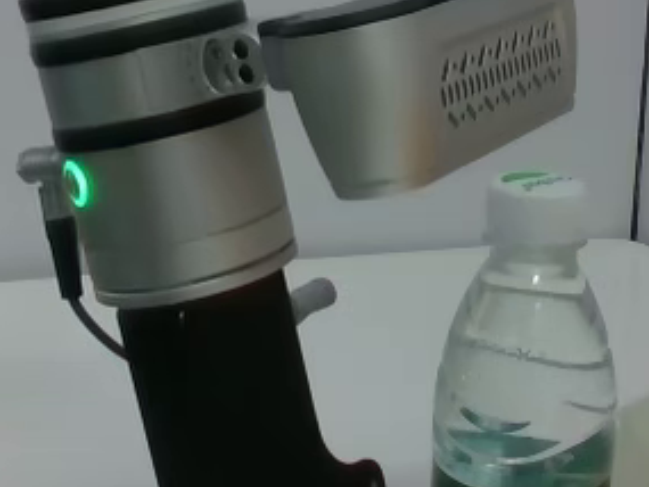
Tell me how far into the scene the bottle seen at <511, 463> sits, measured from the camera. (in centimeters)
44.4
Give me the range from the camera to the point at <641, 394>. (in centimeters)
73.8
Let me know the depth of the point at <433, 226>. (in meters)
0.975
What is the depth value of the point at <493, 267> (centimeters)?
44.8
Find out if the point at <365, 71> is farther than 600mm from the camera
no
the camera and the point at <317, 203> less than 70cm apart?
no
